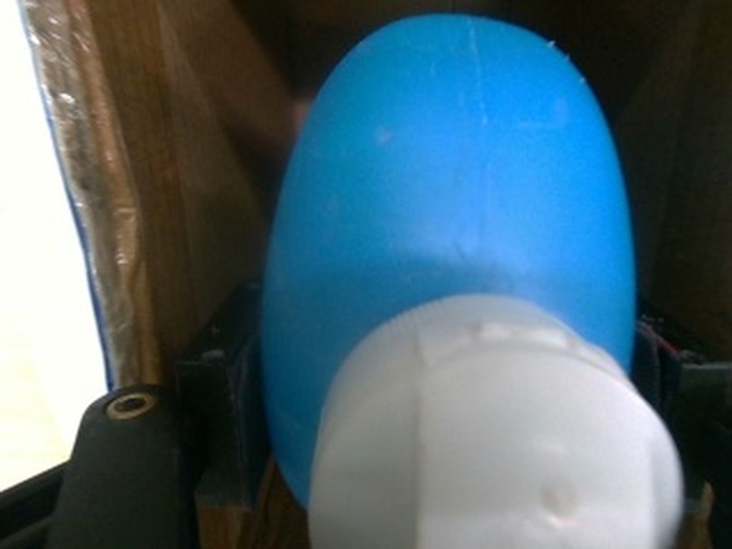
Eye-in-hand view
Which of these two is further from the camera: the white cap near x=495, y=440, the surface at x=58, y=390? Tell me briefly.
The surface at x=58, y=390 is deeper.
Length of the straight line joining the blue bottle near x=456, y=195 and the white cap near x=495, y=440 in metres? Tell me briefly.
approx 0.035 m
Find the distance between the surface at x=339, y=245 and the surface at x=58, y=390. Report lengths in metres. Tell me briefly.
About 0.263 m, straight-line.
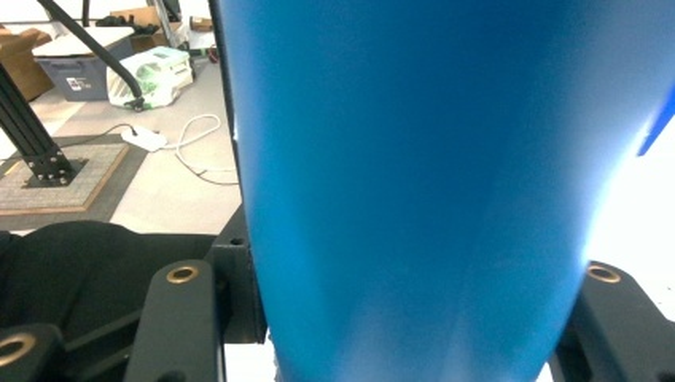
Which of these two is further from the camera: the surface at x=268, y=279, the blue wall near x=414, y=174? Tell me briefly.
The surface at x=268, y=279 is deeper.
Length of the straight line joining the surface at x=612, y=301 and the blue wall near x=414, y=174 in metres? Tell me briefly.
approx 0.055 m
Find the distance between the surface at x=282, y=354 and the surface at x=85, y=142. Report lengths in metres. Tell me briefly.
About 2.760 m, straight-line.
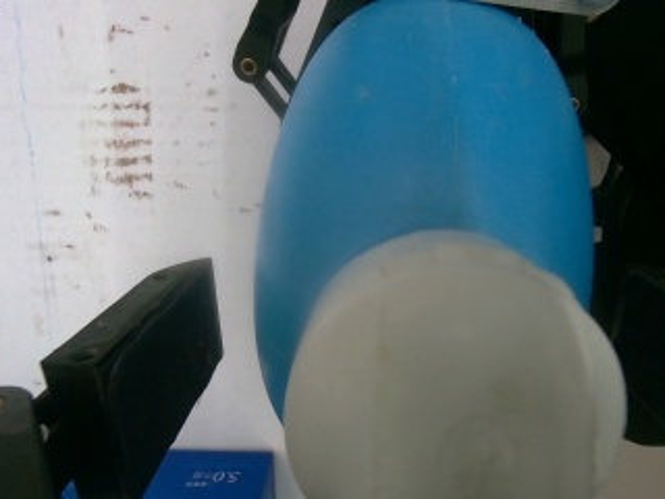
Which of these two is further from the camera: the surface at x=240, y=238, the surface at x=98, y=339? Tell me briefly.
The surface at x=240, y=238 is deeper.
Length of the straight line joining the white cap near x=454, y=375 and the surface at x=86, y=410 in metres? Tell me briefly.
approx 0.050 m
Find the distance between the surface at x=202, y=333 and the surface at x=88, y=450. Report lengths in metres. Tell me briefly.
About 0.031 m, straight-line.
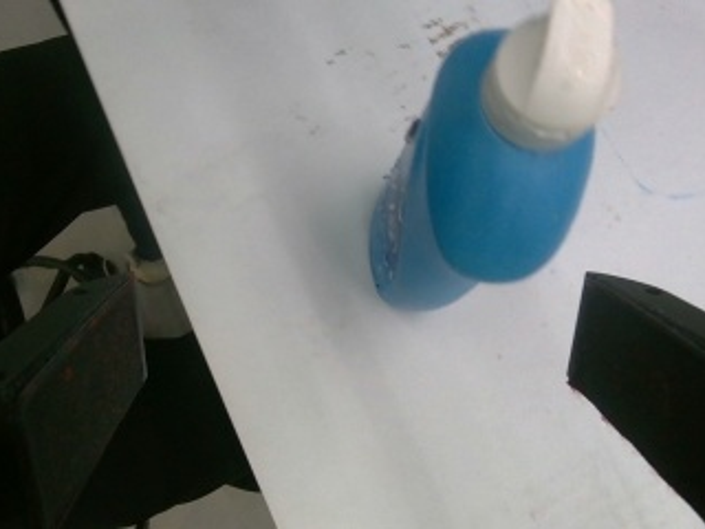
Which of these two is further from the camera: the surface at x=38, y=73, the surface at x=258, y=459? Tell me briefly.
The surface at x=38, y=73 is deeper.
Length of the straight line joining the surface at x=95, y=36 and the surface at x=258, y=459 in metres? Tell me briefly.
approx 0.319 m
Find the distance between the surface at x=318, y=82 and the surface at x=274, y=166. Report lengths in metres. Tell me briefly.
About 0.066 m, straight-line.
